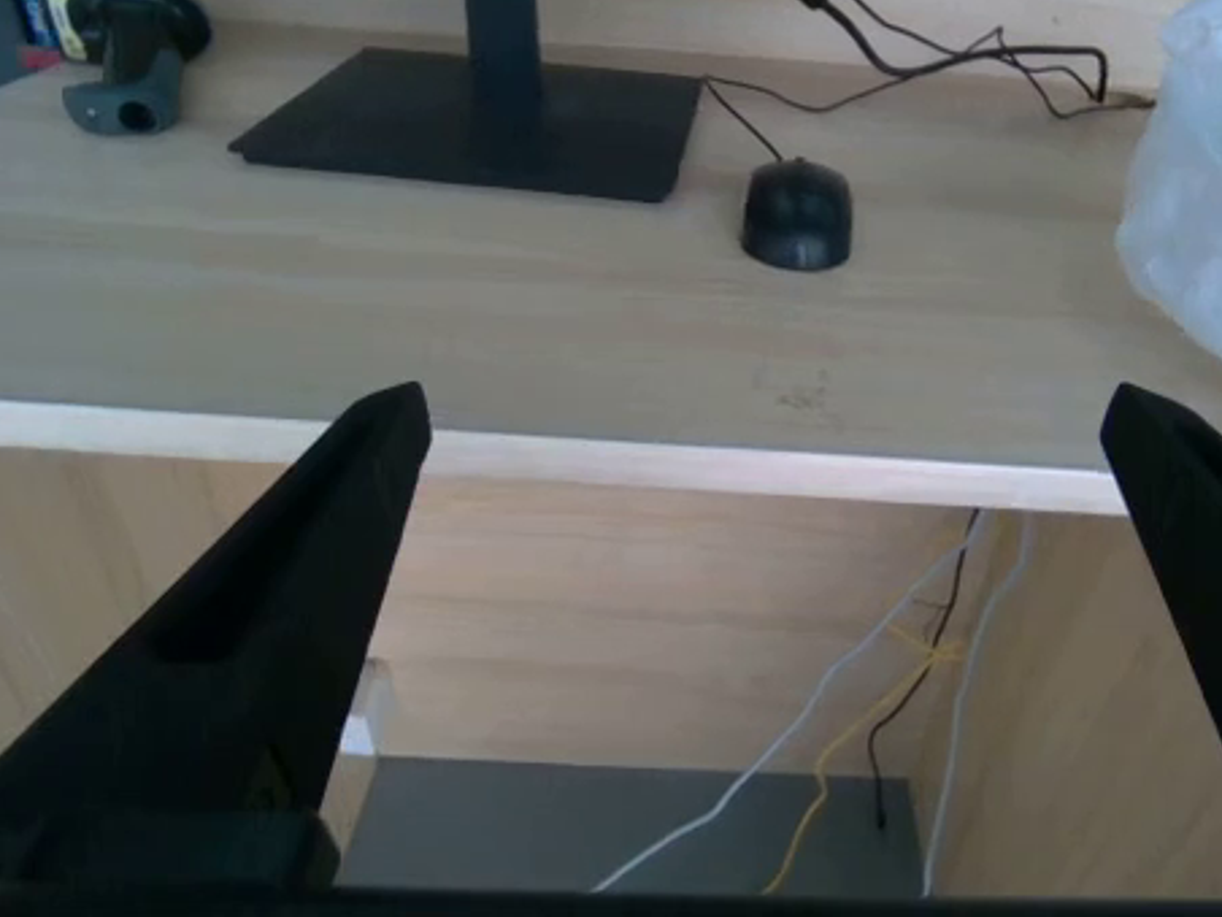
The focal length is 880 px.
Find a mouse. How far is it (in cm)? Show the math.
Pixel: (796, 239)
Opposite edges: (744, 215), (850, 215)
Span in the image = 850 - 744 = 106 px
True span ~ 5.1 cm
Distance from the camera = focal length * true span / span in the image = 880 * 5.1 / 106 = 42.3 cm
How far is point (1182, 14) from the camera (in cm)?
45.9
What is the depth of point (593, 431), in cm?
30.2
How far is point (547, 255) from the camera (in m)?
0.41
